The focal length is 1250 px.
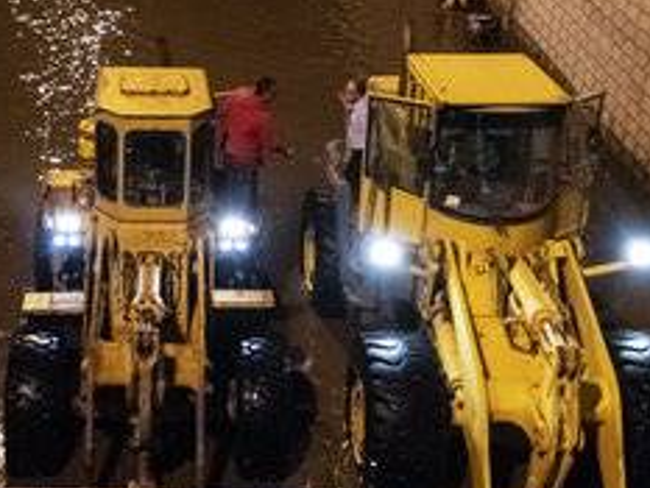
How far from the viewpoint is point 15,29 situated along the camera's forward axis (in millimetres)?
20300

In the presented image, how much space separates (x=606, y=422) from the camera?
8376 millimetres

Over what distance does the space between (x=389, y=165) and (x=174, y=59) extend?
10421 mm

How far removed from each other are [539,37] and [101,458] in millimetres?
11702

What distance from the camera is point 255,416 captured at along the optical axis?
8690mm

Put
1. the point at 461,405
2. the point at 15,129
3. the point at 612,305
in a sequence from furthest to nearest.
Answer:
the point at 15,129 → the point at 612,305 → the point at 461,405

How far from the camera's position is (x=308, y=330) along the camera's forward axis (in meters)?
11.3

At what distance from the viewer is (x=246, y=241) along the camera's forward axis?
33.3 ft

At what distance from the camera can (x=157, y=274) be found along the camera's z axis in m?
8.42

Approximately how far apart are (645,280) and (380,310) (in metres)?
3.56

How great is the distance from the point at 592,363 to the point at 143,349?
9.33ft

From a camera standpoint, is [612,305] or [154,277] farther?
[612,305]

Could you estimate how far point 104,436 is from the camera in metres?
9.24

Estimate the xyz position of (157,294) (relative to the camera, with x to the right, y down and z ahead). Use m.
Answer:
(-1.11, 0.34, 8.31)

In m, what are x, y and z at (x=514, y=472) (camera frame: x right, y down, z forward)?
(1.31, 1.62, 9.29)

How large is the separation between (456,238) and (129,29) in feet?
42.8

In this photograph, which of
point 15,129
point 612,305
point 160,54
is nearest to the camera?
point 612,305

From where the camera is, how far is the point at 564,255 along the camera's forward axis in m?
8.84

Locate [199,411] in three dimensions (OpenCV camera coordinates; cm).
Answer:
(-84, 112, 839)

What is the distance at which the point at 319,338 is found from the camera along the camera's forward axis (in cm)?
1122

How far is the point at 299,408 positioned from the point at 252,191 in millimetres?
2768

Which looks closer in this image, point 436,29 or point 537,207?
point 537,207

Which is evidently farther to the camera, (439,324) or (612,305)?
(612,305)
